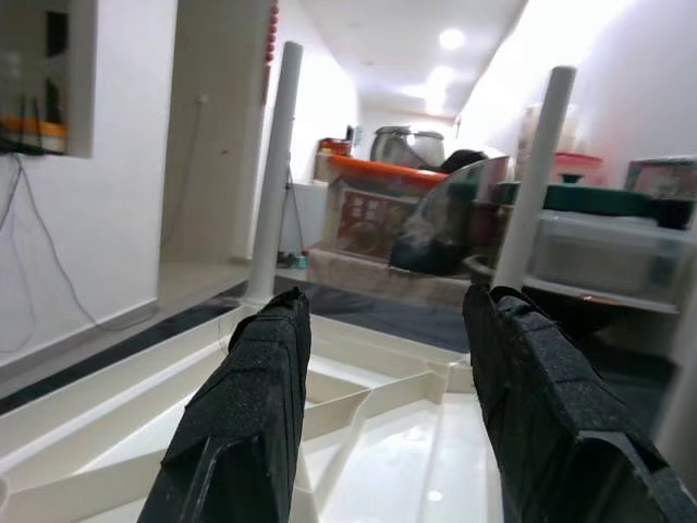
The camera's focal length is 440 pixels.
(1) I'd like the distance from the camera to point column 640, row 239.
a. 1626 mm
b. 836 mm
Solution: b
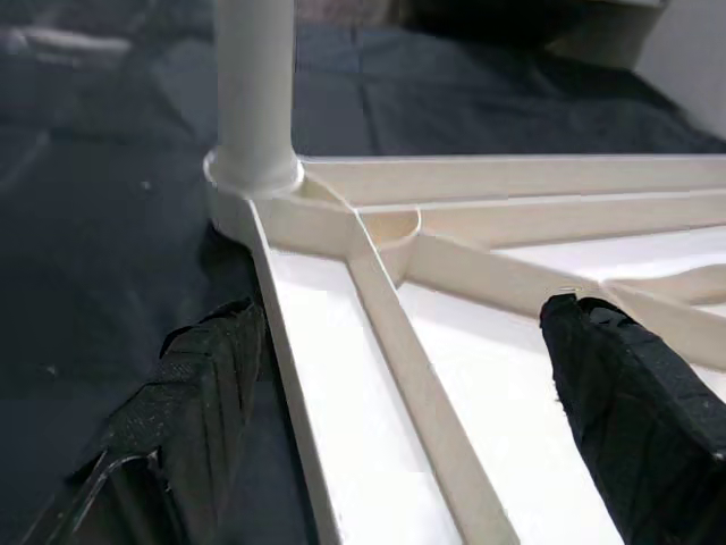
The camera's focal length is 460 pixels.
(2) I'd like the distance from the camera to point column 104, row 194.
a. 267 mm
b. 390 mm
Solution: a
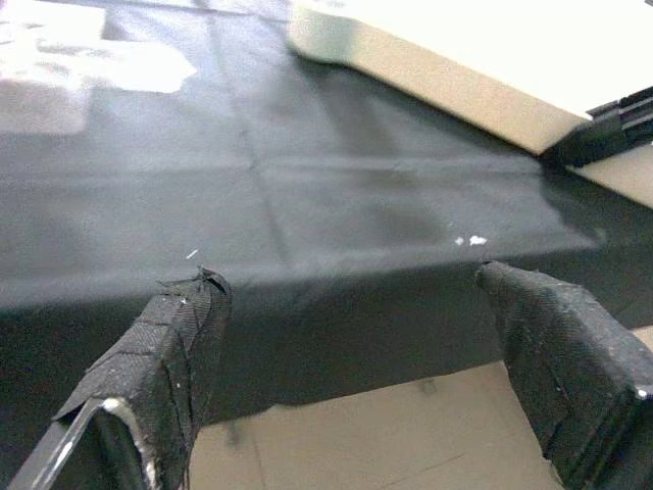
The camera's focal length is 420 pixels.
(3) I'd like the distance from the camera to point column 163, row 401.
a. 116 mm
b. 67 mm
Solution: b
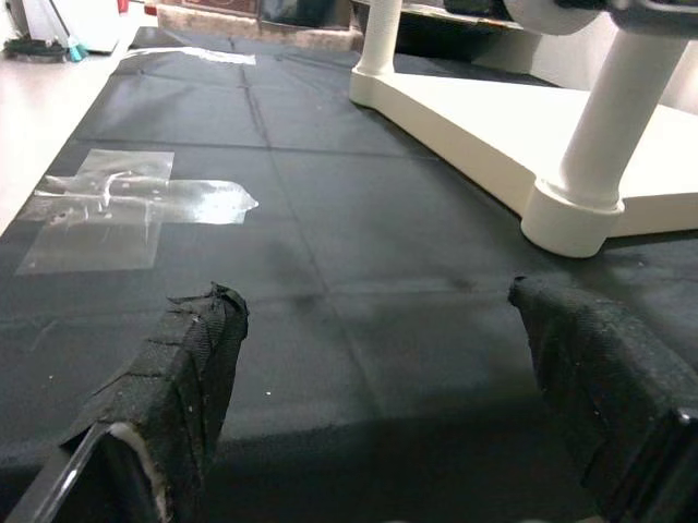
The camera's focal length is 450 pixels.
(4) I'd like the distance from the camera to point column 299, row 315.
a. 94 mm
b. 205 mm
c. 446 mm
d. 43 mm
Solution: b
